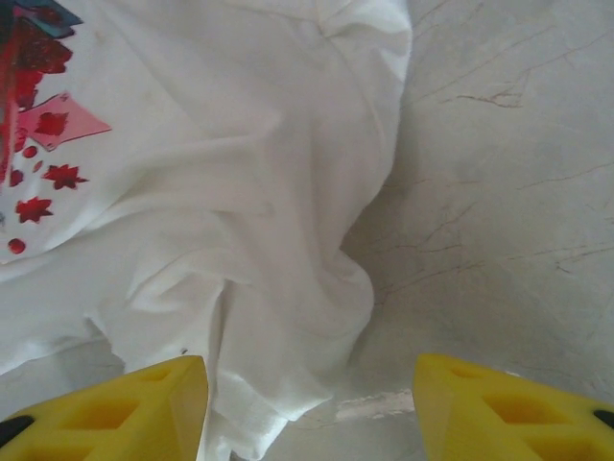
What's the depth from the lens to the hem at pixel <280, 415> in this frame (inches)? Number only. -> 5.6
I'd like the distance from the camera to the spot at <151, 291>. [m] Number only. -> 0.169
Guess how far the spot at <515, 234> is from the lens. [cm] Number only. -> 11.1
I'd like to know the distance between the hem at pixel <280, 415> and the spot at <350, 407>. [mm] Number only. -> 27
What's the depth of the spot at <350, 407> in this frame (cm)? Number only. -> 14.2
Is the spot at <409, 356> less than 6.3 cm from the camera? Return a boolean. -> false
